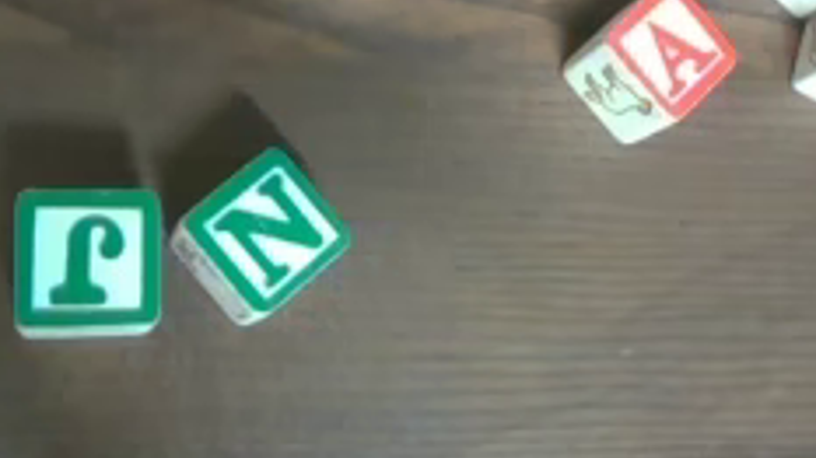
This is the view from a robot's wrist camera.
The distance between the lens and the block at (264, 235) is 261 millimetres.
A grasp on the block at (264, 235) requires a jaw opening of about 34 millimetres.
